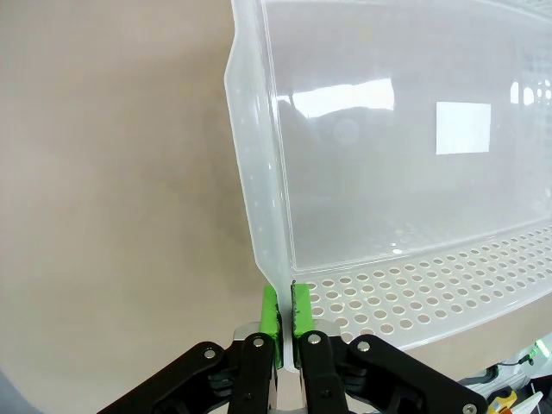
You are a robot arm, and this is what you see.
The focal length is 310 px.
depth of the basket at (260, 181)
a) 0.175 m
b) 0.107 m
b
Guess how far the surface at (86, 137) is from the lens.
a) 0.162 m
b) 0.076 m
a
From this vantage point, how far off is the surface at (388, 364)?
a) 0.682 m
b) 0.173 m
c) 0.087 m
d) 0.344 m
c
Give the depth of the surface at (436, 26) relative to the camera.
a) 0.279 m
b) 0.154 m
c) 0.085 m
b
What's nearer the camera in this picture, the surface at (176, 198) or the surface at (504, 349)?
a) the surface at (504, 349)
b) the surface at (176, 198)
b
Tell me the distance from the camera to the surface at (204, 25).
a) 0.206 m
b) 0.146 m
b
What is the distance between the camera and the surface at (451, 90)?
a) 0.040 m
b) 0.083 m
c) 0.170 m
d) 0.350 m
c
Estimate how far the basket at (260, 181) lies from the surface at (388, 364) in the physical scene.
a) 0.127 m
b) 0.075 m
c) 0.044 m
b
